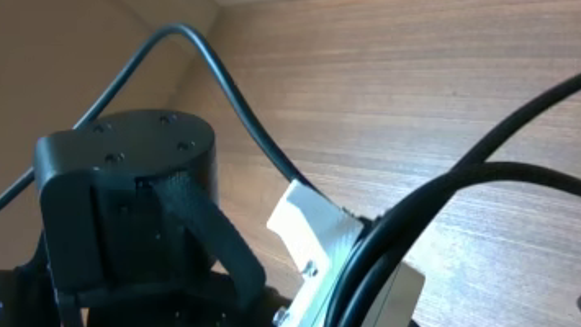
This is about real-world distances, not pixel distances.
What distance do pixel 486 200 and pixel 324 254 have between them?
0.342 m

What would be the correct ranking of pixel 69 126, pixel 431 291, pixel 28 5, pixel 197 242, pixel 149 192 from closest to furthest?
pixel 149 192, pixel 197 242, pixel 431 291, pixel 28 5, pixel 69 126

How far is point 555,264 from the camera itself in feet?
1.302

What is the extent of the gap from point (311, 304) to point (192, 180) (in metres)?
0.077

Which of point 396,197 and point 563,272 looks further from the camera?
point 396,197

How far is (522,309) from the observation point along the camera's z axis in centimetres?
39.8

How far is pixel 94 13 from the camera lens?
87.9 centimetres

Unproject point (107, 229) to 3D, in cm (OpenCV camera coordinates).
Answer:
(-7.0, 2.6, 20.9)

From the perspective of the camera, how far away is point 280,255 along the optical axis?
1.995ft

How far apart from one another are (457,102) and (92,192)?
418 mm

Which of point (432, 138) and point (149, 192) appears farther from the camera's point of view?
point (432, 138)

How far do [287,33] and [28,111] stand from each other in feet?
1.359

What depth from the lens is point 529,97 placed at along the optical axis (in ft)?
1.570

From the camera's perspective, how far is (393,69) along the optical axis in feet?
2.035

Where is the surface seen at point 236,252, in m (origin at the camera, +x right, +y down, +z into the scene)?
(-0.022, 0.038, 0.225)

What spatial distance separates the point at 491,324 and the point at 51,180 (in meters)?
0.349

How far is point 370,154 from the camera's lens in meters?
0.584

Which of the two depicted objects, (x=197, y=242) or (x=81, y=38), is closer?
(x=197, y=242)

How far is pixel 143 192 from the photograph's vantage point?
202mm

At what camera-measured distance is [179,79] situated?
0.986 m

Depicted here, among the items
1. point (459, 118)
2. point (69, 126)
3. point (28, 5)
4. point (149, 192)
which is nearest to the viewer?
point (149, 192)

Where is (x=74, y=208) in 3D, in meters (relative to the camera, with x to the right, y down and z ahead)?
(-0.079, 0.017, 0.202)
